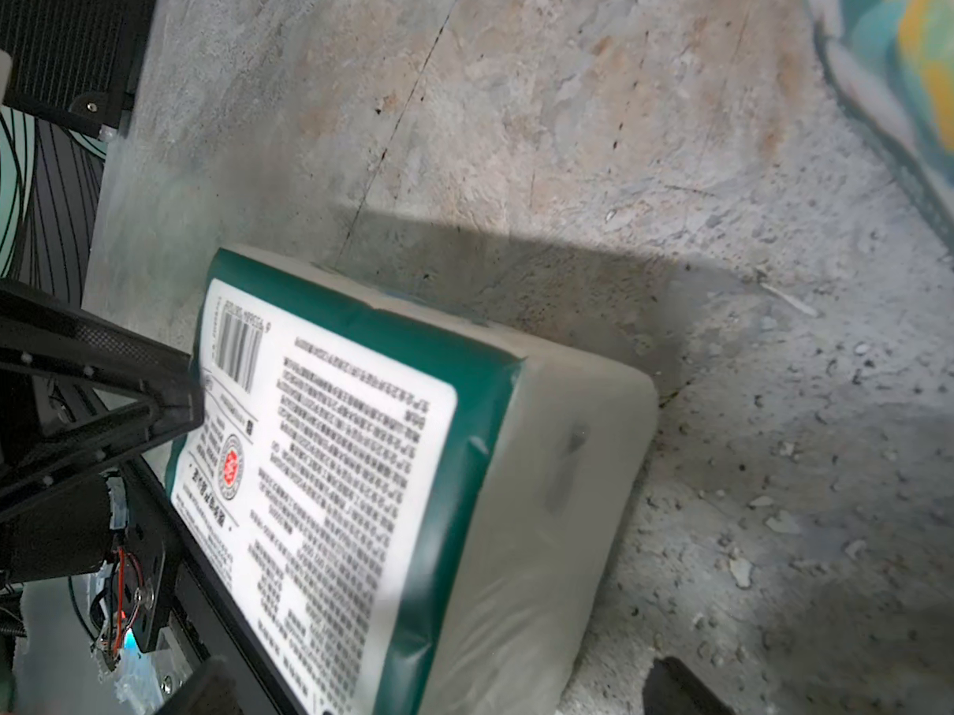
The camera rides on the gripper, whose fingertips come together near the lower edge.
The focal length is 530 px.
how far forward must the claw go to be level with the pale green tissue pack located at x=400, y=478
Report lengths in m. 0.02 metres.
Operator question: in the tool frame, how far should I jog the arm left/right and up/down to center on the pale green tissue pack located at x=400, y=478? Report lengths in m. 0.01 metres left and 0.03 metres up.
